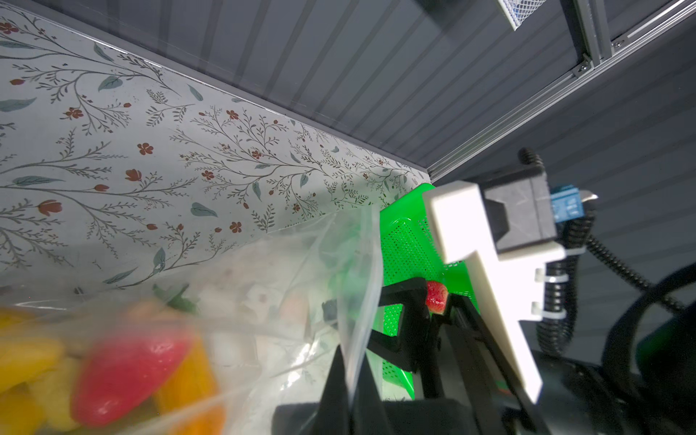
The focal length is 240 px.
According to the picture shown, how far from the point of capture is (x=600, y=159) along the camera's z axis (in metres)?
0.54

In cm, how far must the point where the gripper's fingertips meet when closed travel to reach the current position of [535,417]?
7.1

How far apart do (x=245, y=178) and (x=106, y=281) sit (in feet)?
0.66

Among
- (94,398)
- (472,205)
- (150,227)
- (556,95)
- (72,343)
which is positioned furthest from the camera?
(556,95)

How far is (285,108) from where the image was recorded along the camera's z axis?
0.53 metres

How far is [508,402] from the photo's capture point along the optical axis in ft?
0.30

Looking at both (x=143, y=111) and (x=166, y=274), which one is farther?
(x=143, y=111)

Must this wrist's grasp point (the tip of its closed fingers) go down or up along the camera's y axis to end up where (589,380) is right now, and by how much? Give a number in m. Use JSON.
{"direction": "down", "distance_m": 0.023}

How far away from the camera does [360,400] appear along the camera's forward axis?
66 millimetres

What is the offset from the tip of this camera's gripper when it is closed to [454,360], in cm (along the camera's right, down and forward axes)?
(4.8, 0.8, 1.4)

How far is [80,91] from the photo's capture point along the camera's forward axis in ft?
0.96

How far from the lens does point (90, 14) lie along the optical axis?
34.0cm

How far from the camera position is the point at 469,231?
10.0 centimetres

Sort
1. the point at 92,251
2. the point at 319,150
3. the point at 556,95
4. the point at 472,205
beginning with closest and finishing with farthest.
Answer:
the point at 472,205 < the point at 92,251 < the point at 319,150 < the point at 556,95

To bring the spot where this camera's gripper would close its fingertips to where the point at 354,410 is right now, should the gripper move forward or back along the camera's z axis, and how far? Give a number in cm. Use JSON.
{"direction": "back", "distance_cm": 2.9}

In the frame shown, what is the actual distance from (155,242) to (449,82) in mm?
608

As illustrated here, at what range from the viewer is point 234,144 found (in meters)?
0.40

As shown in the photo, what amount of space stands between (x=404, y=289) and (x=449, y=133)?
0.65 m

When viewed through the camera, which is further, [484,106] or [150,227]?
[484,106]

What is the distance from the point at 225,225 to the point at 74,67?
0.817ft

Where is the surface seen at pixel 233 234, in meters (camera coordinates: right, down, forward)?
(-0.159, 0.022, 0.338)

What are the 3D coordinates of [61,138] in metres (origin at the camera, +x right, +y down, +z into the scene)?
(-0.312, -0.080, 0.264)

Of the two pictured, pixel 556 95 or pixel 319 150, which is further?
pixel 556 95

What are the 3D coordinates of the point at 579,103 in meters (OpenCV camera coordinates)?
(0.553, -0.257, 0.583)

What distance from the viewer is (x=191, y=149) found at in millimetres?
349

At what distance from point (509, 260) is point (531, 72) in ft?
2.21

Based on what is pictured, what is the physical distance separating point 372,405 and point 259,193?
1.197 ft
